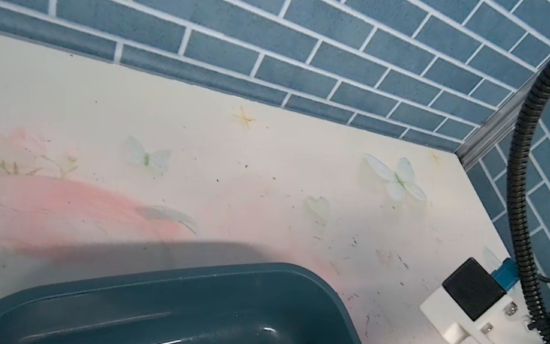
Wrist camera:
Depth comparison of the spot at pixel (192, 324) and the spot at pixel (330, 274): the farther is the spot at pixel (330, 274).
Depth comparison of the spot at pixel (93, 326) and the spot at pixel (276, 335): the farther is the spot at pixel (276, 335).
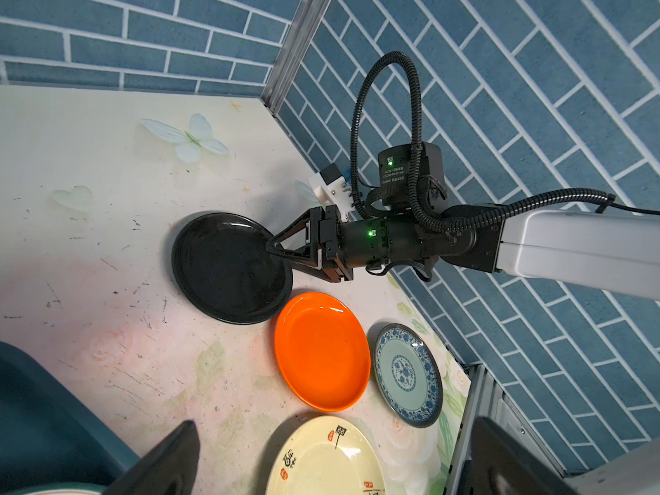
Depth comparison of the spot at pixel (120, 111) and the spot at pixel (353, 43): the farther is the spot at pixel (353, 43).
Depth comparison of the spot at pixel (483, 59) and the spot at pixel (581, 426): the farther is the spot at pixel (581, 426).
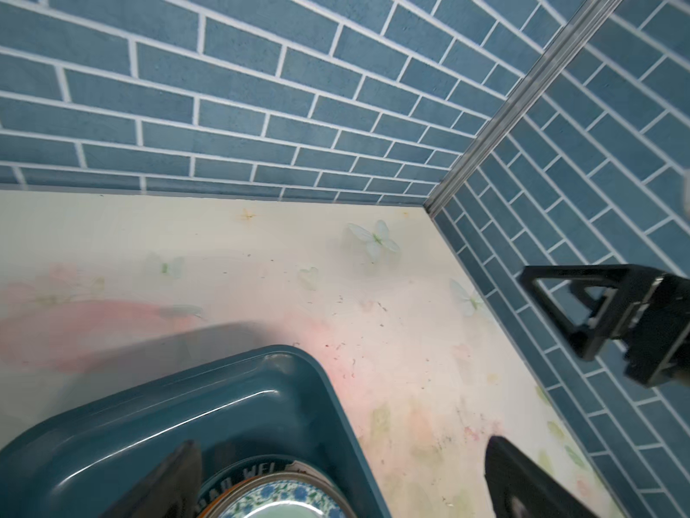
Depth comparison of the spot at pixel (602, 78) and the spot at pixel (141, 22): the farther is the spot at pixel (602, 78).
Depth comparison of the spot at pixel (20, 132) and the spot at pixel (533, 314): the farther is the spot at pixel (533, 314).
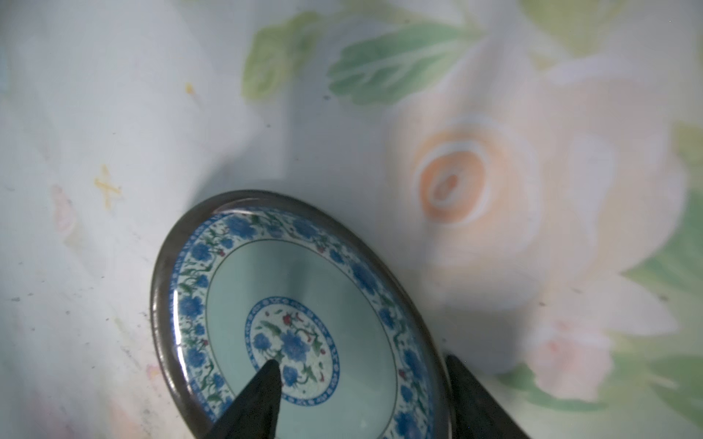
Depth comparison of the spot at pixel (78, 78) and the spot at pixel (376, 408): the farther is the spot at pixel (78, 78).
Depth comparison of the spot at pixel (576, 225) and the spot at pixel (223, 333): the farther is the spot at pixel (223, 333).
